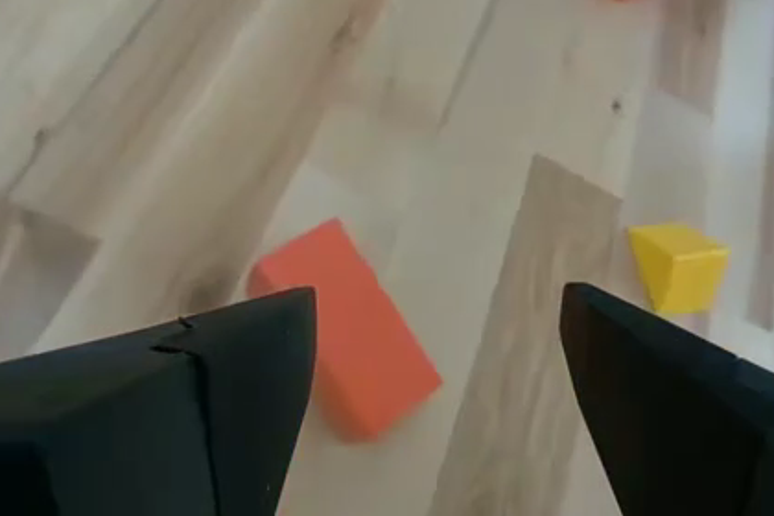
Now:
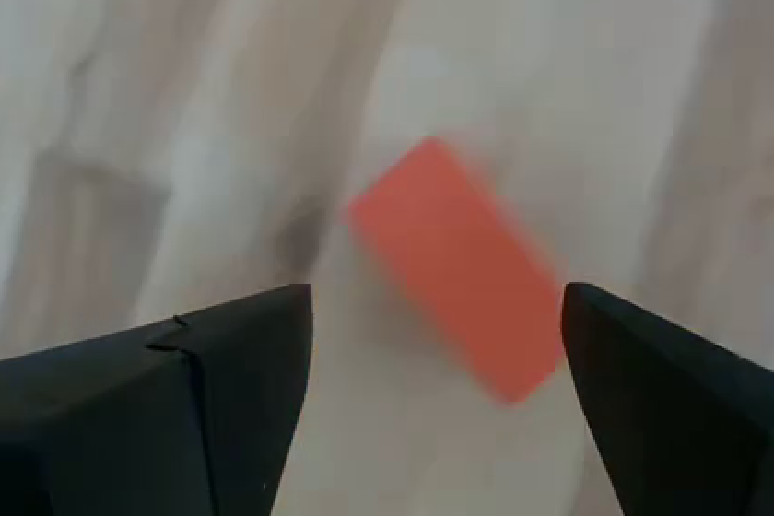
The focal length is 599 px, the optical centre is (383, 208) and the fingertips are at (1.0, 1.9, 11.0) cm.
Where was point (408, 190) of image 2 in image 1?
[312, 253]
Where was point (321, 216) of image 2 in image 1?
[224, 285]
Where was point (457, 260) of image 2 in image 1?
[346, 313]
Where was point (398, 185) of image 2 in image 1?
[305, 247]
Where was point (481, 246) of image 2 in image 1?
[365, 305]
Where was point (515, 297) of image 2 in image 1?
[389, 350]
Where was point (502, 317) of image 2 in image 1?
[377, 364]
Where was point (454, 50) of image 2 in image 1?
[349, 180]
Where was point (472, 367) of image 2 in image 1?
[350, 401]
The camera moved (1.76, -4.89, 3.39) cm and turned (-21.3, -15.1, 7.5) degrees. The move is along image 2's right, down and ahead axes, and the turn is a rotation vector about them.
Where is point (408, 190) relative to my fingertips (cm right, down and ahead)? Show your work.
In image 1: (312, 253)
Lens distortion: small
Without the rotation = (312, 253) rotated by (21.3, 15.1, -7.5) degrees = (464, 22)
Disparity in y = 22 - 190 = -168 px
Pixels from centre = 22 - 208 = -186 px
Depth = (focal length · move down - pixels from centre · move ahead) / disparity = (599 · (-4.89) - (-186) · 3.39) / (-168) = (-2929.11 - (-630.54)) / (-168) = -2298.57 / (-168) = 13.7 cm
Right of the camera = (x - centre x) · depth / focal length = (408 - 383) · 13.7 / 599 = 0.6 cm
Down from the camera = (y - centre y) · depth / focal length = (190 - 208) · 13.7 / 599 = -0.4 cm
From the fingertips = (right, down, depth) - fingertips = (0.6, -0.4, 13.7) - (1.0, 1.9, 11.0) = (-0.4, -2.3, 2.7) cm
Between the fingers? no
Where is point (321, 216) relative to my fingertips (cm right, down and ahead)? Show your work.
In image 1: (224, 285)
Lens distortion: small
Without the rotation = (224, 285) rotated by (21.3, 15.1, -7.5) degrees = (382, 69)
Disparity in y = 69 - 216 = -147 px
Pixels from centre = 69 - 208 = -139 px
Depth = (focal length · move down - pixels from centre · move ahead) / disparity = (599 · (-4.89) - (-139) · 3.39) / (-147) = (-2929.11 - (-471.21)) / (-147) = -2457.9 / (-147) = 16.7 cm
Right of the camera = (x - centre x) · depth / focal length = (321 - 383) · 16.7 / 599 = -1.7 cm
Down from the camera = (y - centre y) · depth / focal length = (216 - 208) · 16.7 / 599 = 0.2 cm
From the fingertips = (right, down, depth) - fingertips = (-1.7, 0.2, 16.7) - (1.0, 1.9, 11.0) = (-2.7, -1.7, 5.7) cm
Between the fingers? no
